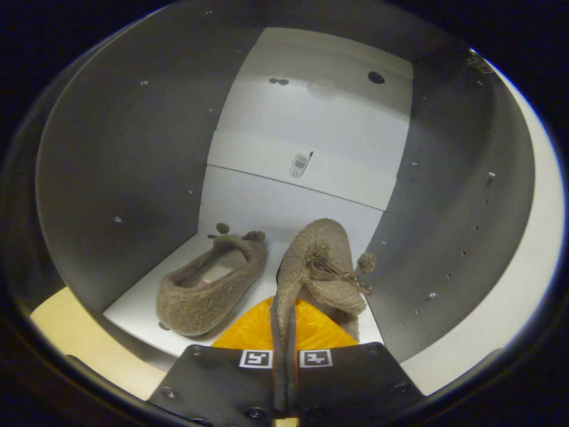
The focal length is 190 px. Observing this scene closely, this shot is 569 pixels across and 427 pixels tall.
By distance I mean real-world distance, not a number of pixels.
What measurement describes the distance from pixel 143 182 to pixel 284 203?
0.760 feet

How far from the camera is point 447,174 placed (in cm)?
17.5

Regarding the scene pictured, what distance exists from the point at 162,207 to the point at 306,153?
0.814 ft

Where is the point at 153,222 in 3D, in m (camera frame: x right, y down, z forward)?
(-0.172, 0.011, 0.214)

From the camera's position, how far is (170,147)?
205mm

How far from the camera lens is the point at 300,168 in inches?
12.82

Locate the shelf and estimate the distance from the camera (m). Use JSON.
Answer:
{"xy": [210, 284], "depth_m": 0.146}

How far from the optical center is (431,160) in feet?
0.701

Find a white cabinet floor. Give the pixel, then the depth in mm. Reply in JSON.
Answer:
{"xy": [138, 308], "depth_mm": 150}

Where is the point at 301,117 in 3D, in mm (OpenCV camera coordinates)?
(29, -195, 303)

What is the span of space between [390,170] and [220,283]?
0.340 meters

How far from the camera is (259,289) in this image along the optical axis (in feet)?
0.839

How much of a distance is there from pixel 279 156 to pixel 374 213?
0.211 metres

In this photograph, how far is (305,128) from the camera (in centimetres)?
30.7

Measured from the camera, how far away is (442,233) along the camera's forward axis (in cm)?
16.8

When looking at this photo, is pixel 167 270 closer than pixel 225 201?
Yes

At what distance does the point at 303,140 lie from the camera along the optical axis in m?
0.313

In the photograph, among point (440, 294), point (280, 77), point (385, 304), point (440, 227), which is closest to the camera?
point (440, 294)

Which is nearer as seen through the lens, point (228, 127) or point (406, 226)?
point (406, 226)
